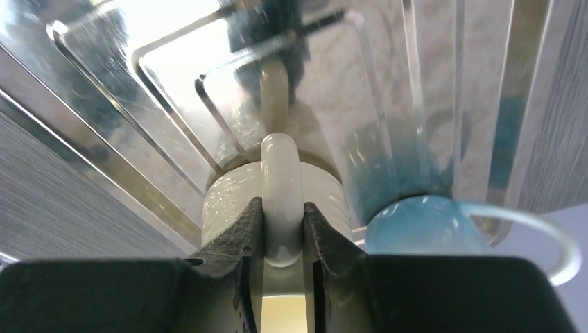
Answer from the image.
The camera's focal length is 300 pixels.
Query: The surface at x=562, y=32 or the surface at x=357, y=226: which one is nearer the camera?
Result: the surface at x=562, y=32
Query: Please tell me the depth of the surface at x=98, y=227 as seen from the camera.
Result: approx. 230 mm
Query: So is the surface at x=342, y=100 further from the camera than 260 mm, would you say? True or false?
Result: false
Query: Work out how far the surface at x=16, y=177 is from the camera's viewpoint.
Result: approx. 187 mm
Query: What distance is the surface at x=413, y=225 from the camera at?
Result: approx. 212 mm
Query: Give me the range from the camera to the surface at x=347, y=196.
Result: approx. 225 mm
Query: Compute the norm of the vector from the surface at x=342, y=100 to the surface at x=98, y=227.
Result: approx. 206 mm
